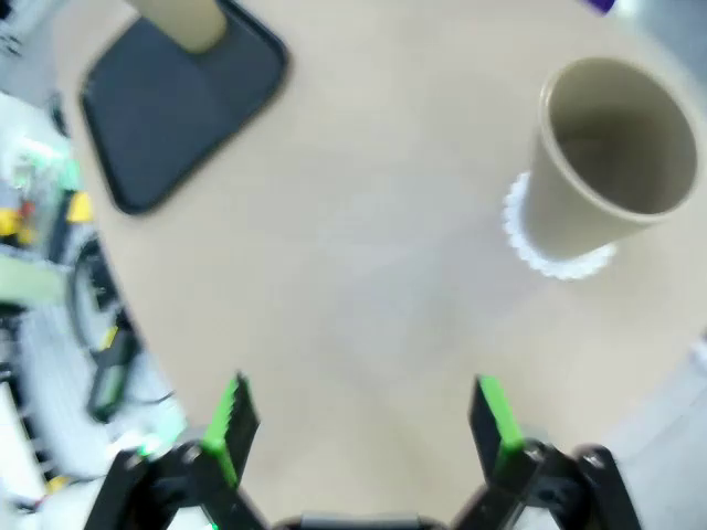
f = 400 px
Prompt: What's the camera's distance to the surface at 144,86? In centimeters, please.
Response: 42.9 centimeters

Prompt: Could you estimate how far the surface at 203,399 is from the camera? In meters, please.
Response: 0.350 meters

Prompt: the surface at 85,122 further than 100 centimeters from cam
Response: no

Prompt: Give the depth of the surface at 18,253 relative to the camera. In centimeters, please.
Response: 64.8 centimeters

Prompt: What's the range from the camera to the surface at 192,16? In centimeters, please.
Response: 35.6 centimeters

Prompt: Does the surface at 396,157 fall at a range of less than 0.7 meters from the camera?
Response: yes

